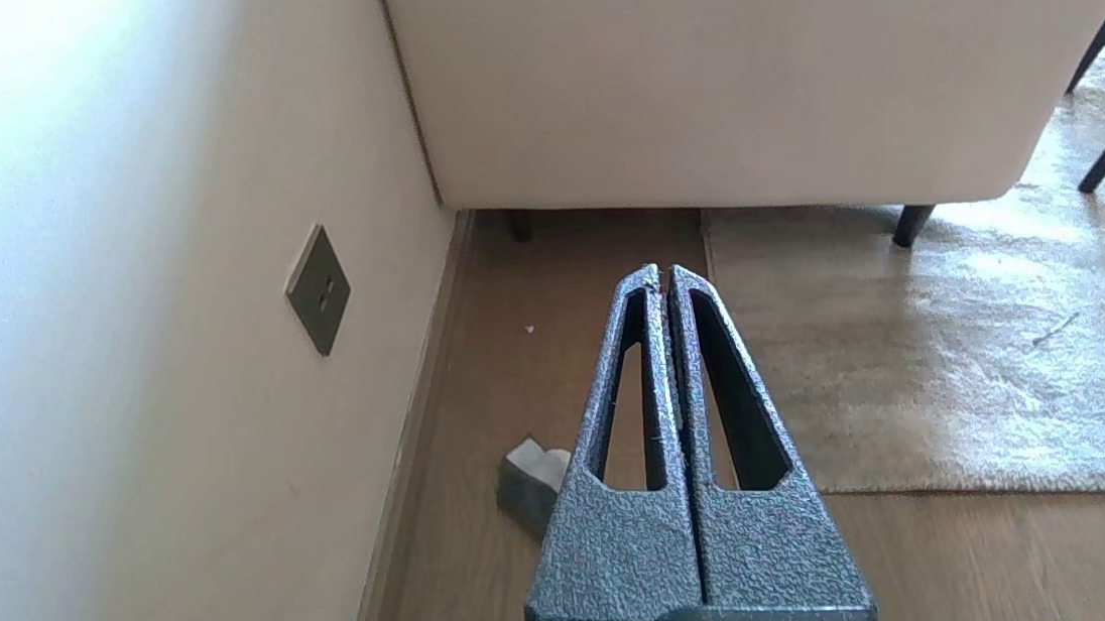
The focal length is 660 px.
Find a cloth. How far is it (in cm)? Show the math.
Location: (531, 485)
Endpoints: (515, 520), (541, 447)
Size in the image = √((541 − 515)² + (520 − 447)²) = 77 px
True size ≈ 9.8 cm
Depth = focal length × true size / size in the image = 660 × 9.8 / 77 = 84.0 cm
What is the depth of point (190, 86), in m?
0.40
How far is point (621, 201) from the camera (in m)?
0.96
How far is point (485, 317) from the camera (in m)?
1.03
